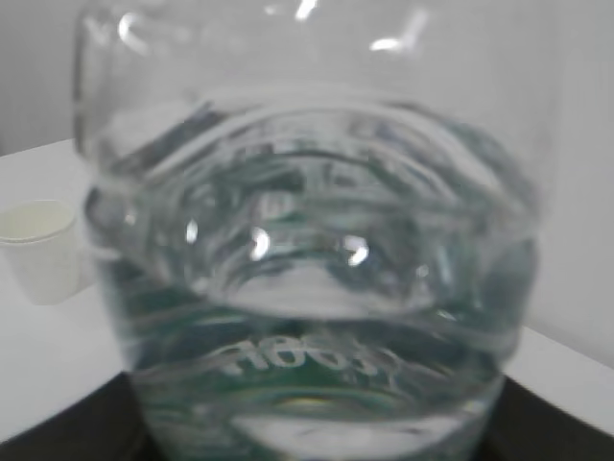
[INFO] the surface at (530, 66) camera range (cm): 38.5
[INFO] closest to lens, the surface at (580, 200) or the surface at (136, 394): surface at (136, 394)
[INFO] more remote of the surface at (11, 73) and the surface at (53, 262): surface at (11, 73)
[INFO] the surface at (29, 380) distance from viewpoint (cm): 40.1
